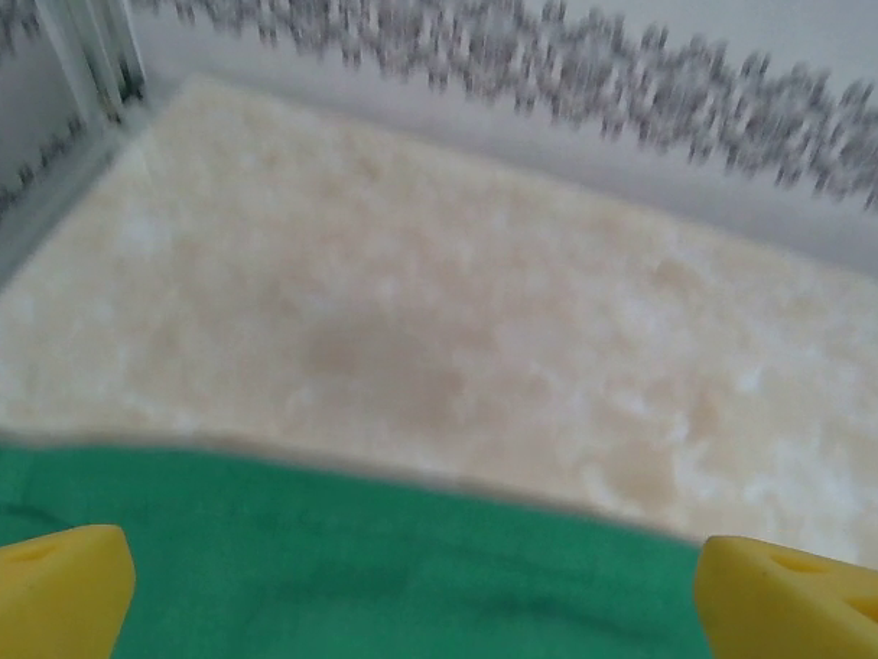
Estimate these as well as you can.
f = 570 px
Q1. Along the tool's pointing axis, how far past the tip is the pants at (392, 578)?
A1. 10.3cm

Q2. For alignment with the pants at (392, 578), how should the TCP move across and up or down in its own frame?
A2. left 0.9cm, down 11.8cm

